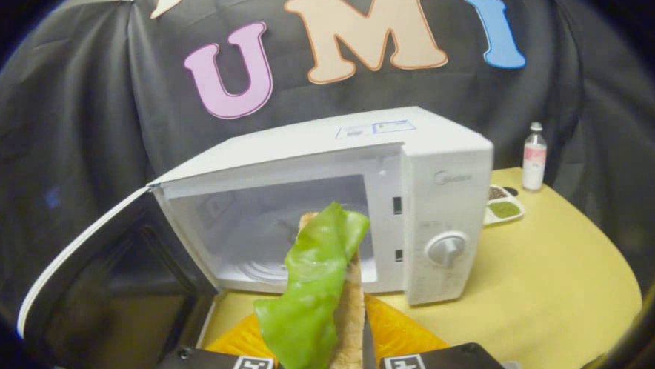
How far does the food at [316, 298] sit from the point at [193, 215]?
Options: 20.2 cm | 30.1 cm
30.1 cm
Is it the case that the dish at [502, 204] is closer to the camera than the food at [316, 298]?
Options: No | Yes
No
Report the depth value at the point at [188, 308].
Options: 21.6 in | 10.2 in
10.2 in
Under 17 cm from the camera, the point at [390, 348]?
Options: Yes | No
Yes
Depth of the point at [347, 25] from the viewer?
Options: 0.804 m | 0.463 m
0.463 m
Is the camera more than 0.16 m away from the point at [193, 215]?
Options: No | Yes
Yes
